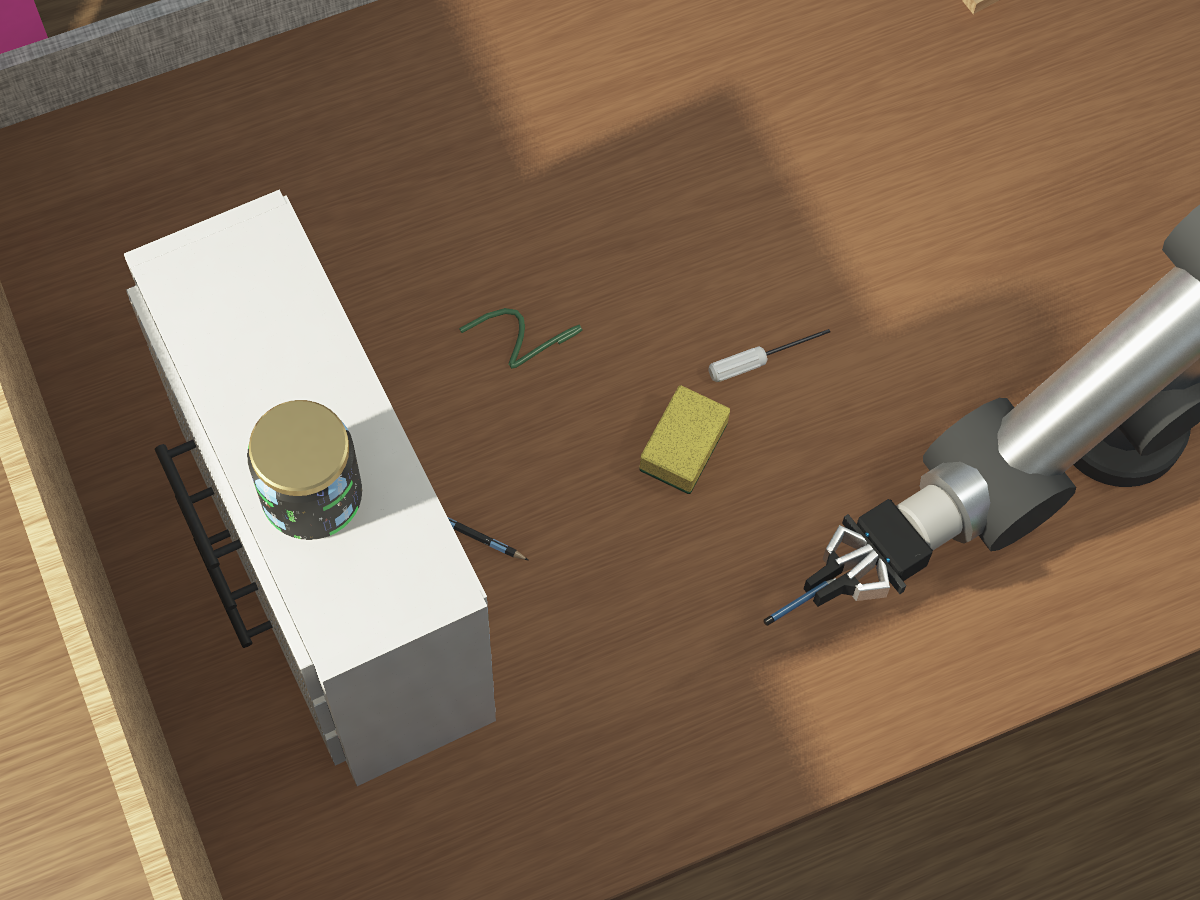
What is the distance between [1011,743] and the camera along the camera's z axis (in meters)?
3.050

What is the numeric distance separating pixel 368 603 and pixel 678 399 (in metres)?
0.558

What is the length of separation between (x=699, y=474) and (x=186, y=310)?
23.94 inches

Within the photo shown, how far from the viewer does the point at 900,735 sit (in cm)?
222.4

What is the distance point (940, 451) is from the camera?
2.212 metres

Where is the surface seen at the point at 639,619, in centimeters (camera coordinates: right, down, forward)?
(4.1, 17.6, 226.4)

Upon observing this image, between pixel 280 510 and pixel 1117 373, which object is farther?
pixel 1117 373

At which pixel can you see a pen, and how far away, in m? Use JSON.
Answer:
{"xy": [795, 603], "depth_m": 2.152}

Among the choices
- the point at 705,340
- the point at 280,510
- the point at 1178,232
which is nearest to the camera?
the point at 280,510

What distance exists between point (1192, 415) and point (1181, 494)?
145mm

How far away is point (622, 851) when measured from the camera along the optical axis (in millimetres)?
2172

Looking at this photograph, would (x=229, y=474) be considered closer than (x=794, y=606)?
Yes

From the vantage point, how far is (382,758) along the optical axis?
2.143 m

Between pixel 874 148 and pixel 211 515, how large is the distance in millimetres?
854

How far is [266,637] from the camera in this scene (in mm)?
2247

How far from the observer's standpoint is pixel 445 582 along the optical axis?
1.882 meters

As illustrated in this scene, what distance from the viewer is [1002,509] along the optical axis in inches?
85.66

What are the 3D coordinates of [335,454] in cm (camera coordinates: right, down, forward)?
(-21.9, 0.4, 180.0)
